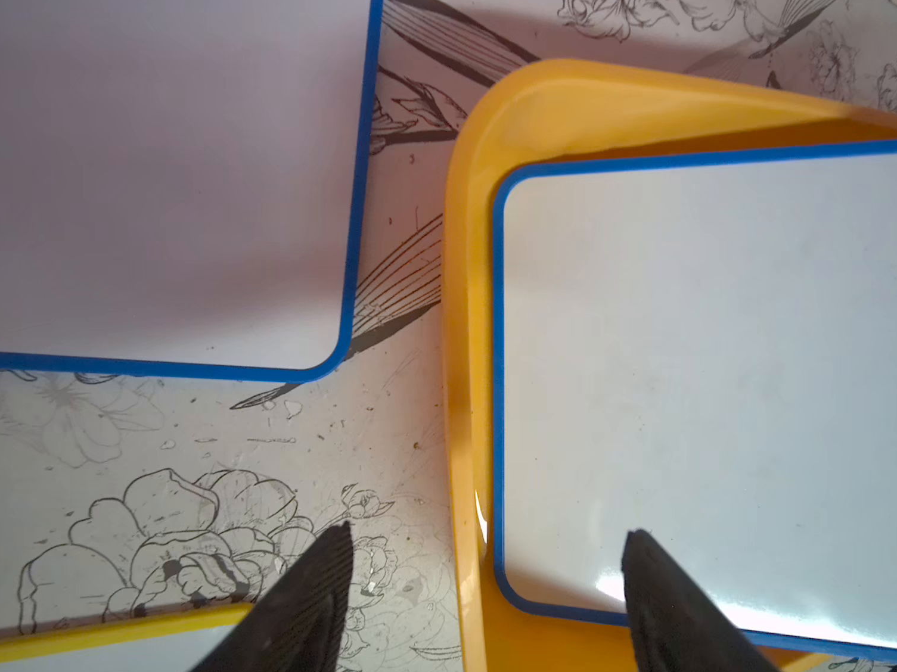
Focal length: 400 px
Suppose two copies of the blue-edged whiteboard at [803, 378] slid sideways at the same speed in opposite directions. Which way, right or left, is the one that exits the photo first going?
Right
If a hand at the photo's centre retreats from the yellow-edged board at [92, 654], does it go left or right?
Right
